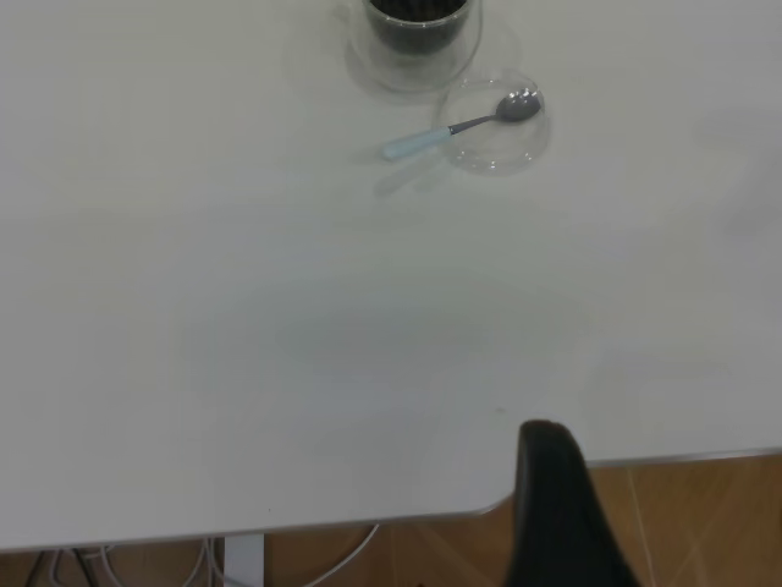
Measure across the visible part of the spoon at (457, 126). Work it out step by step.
Real size ≈ 12.9 cm
Edges: (381, 152), (539, 100)
Size in pixels = √((539 - 381)² + (152 - 100)²) = 166 px
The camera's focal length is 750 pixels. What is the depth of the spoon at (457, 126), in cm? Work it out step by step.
Depth = focal length · real size / size in pixels = 750 · 12.9 / 166 = 58.3 cm
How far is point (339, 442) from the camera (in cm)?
47.6
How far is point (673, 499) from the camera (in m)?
1.257
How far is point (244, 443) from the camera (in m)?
0.475
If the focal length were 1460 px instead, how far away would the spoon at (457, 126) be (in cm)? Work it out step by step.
Depth = focal length · real size / size in pixels = 1460 · 12.9 / 166 = 113.5 cm
